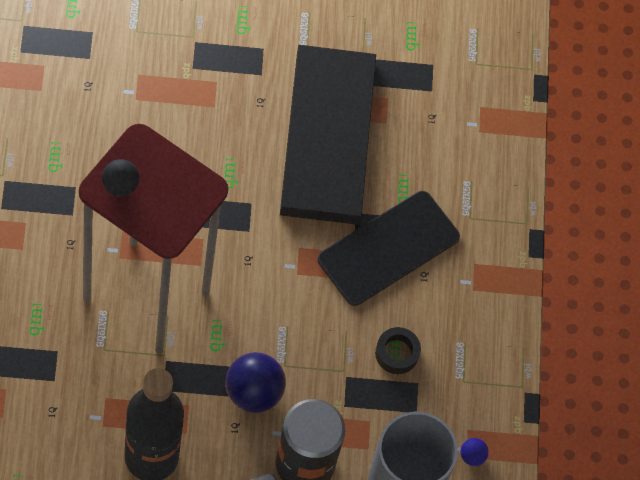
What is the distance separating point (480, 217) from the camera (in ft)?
9.667

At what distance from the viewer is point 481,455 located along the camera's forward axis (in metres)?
2.799

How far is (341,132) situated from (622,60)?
1079mm

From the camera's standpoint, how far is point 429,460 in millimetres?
2817

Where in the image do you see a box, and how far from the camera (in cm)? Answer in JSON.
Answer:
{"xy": [328, 135], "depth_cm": 294.4}

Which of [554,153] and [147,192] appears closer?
[147,192]

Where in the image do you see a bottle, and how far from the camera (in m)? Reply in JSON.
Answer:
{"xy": [154, 428], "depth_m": 2.643}

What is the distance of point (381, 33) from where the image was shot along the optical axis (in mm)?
3032

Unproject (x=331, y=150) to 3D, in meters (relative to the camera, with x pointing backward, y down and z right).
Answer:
(-2.937, -0.103, 0.013)

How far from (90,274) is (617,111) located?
4.337 feet

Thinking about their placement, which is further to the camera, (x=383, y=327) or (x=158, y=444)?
(x=383, y=327)

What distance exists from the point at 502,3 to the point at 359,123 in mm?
254

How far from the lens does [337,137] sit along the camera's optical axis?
294.4 centimetres

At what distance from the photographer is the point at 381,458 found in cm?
270.3

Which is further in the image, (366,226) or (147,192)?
(366,226)

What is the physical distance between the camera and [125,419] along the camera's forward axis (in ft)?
9.216

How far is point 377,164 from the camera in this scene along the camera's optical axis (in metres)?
2.962

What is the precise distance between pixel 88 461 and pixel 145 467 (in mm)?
80

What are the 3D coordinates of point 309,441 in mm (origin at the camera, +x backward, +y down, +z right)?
(-2688, 213, -11)
